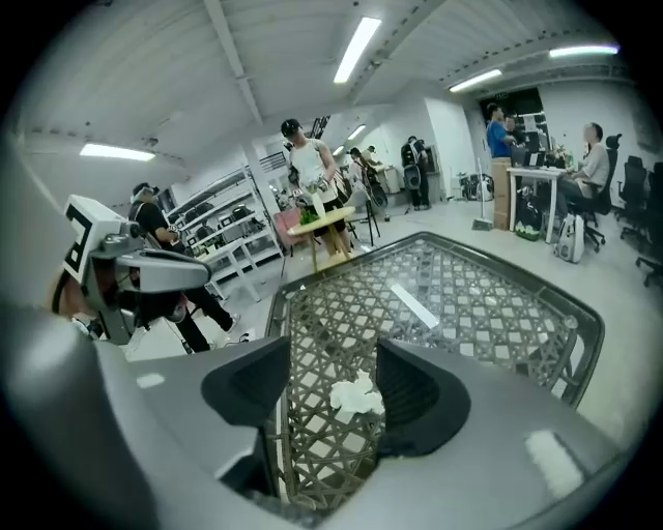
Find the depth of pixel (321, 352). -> 0.275 m
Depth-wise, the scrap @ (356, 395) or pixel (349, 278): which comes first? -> the scrap @ (356, 395)
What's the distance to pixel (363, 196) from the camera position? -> 2.140 m
